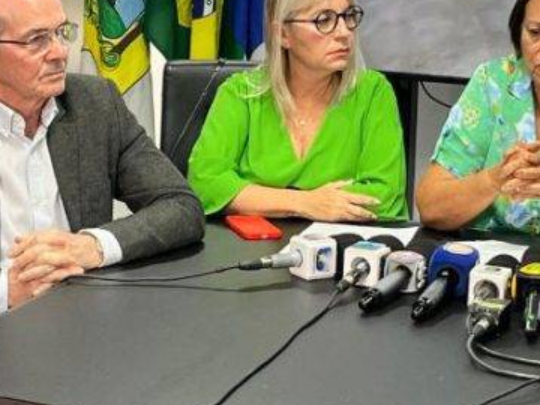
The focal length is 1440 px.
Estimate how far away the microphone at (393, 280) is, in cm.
242.6
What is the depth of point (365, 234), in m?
2.709
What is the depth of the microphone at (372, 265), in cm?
244.9
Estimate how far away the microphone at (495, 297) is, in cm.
228.3
